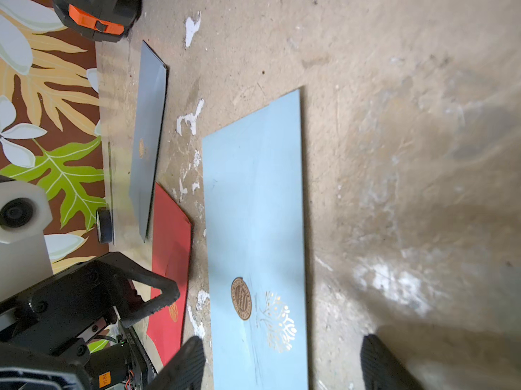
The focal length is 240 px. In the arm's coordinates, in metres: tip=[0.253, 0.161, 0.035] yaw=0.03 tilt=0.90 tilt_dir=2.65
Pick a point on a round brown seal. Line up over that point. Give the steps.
Round brown seal: pixel (240, 294)
Where the gripper would land: (325, 325)
Error right in the picture ~ -0.070 m
Error up in the picture ~ -0.006 m (measured parallel to the ground, though from here the point appears above the landing spot)
Picture right, in the arm's axes = (cos(yaw), sin(yaw)) = (cos(0.03), sin(0.03)) = (1.000, 0.030)
Picture up, in the arm's axes = (-sin(yaw), cos(yaw)) = (-0.030, 1.000)
Move = error right * picture right + error up * picture up = -0.070 * (1.000, 0.030) + (-0.006) * (-0.030, 1.000) = (-0.070, -0.008) m
Goal = tip + move = (0.253, 0.161) + (-0.070, -0.008) = (0.183, 0.153) m
Length of the move = sqrt((-0.070)**2 + (-0.008)**2) = 0.070 m
Lined up before the move (within 0.02 m)? 0.070 >= 0.02, so no
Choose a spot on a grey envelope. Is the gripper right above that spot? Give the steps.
Grey envelope: pixel (152, 68)
Where the gripper would land: (325, 325)
Error right in the picture ~ -0.236 m
Error up in the picture ~ 0.190 m
Picture right, in the arm's axes = (cos(yaw), sin(yaw)) = (cos(0.03), sin(0.03)) = (1.000, 0.030)
Picture up, in the arm's axes = (-sin(yaw), cos(yaw)) = (-0.030, 1.000)
Move = error right * picture right + error up * picture up = -0.236 * (1.000, 0.030) + 0.190 * (-0.030, 1.000) = (-0.242, 0.183) m
Goal = tip + move = (0.253, 0.161) + (-0.242, 0.183) = (0.011, 0.344) m
Length of the move = sqrt((-0.242)**2 + 0.183**2) = 0.303 m
Lined up (within 0.02 m)? 0.303 >= 0.02, so no
